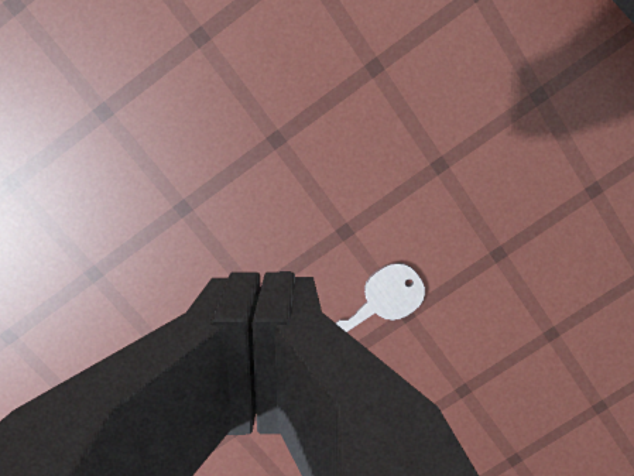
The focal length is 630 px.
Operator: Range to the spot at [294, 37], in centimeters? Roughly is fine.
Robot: Its depth is about 25 cm.
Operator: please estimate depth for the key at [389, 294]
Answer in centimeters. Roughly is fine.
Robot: It's roughly 28 cm from the lens.
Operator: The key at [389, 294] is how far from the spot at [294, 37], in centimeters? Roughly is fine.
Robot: Around 11 cm.
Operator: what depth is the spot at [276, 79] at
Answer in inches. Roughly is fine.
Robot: It's about 10 in away.
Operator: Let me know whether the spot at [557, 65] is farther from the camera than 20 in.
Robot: Nope
